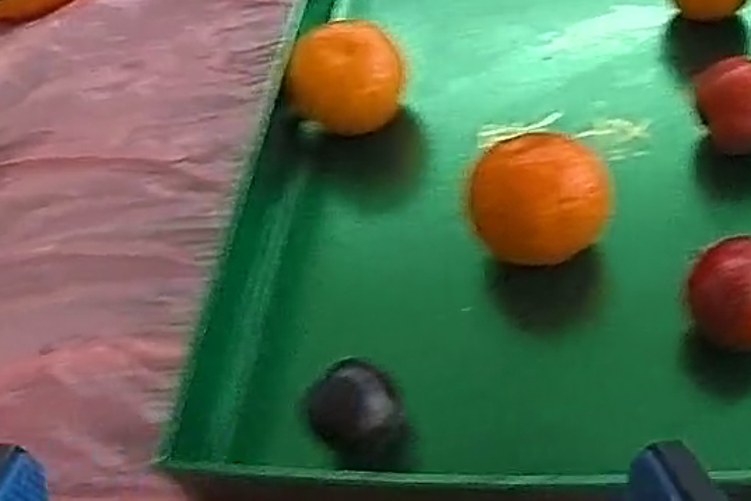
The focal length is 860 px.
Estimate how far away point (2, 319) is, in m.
0.326
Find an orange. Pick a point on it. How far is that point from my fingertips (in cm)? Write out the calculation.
Where the fingertips would meet: pixel (343, 457), depth ≈ 12.9 cm
Orange: pixel (536, 199), depth ≈ 24.9 cm
Forward = object depth − fingertip depth = 24.9 − 12.9 = 12.0 cm
Right of the fingertips ≈ 5.8 cm
Down from the fingertips ≈ -4.3 cm
Total distance = √(forward² + right² + down²) = √(12.0² + 5.8² + (-4.3)²) = 14.0 cm
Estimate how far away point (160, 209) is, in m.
0.339
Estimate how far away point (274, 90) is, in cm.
31.9
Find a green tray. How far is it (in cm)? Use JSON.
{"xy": [519, 3], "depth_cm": 36.5}
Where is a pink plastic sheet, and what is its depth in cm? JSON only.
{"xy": [30, 314], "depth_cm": 32.3}
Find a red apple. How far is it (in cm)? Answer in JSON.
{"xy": [746, 274], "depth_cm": 21.8}
